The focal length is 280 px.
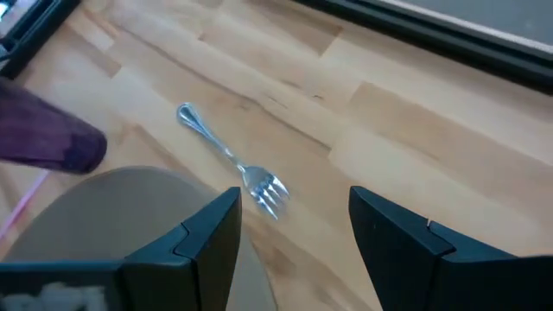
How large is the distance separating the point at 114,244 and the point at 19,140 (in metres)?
0.135

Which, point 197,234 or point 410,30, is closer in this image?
point 197,234

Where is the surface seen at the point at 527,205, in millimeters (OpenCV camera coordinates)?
(182, 37, 200)

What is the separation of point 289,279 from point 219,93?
209 mm

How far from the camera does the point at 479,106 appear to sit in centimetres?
23.0

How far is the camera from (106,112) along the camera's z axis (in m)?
0.373

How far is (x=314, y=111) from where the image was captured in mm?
278

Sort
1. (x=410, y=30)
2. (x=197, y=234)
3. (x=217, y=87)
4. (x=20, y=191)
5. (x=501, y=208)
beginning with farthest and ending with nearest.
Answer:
(x=20, y=191) → (x=217, y=87) → (x=410, y=30) → (x=501, y=208) → (x=197, y=234)

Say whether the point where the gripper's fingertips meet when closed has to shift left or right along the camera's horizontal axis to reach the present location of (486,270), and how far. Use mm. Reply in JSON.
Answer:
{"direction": "right", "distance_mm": 25}

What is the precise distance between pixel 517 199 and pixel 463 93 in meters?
0.093

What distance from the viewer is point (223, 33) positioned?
0.351 metres

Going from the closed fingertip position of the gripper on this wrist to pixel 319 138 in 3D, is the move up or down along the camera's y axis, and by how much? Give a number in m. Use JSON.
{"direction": "up", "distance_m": 0.032}

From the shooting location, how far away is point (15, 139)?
262 millimetres

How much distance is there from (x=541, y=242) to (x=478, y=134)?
85 mm

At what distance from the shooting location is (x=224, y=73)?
33.0 centimetres

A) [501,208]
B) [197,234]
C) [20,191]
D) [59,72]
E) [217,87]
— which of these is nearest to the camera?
[197,234]

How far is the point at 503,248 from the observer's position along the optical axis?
0.196 m

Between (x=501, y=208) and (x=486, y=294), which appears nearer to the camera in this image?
(x=486, y=294)

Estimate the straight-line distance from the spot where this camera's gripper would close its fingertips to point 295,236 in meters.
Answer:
0.146

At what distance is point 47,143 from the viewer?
286 mm

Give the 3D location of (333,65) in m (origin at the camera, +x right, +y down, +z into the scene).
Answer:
(0.060, -0.090, 0.287)

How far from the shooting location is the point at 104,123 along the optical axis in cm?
36.8

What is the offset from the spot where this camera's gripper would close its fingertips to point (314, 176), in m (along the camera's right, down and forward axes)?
(0.026, 0.003, 0.147)

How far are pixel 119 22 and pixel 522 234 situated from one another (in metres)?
0.539

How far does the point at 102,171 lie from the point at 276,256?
0.242 metres

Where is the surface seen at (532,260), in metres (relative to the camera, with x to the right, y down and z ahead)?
(0.037, 0.015, 0.040)
